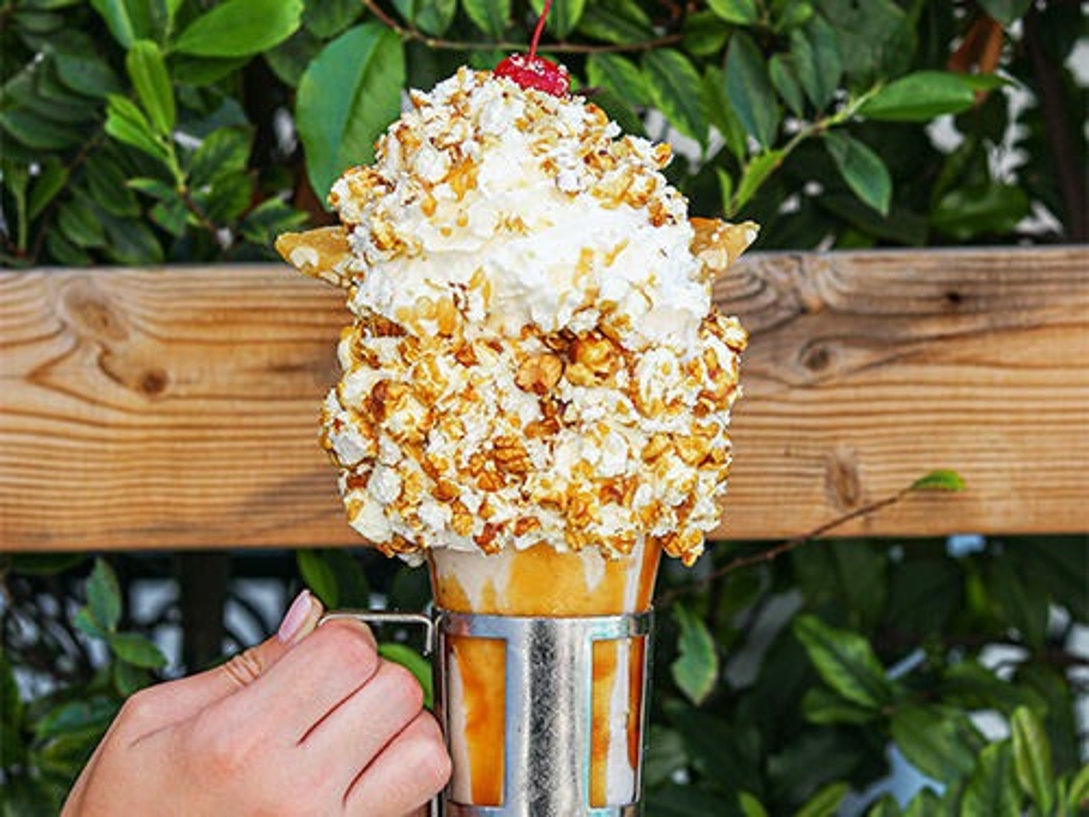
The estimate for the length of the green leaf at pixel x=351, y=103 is 77 mm.
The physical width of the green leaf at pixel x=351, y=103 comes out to 44 mm.
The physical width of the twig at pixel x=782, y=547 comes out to 4 mm.
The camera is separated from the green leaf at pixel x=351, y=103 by 746 mm.
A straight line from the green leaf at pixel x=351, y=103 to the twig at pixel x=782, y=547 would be 280 mm long.
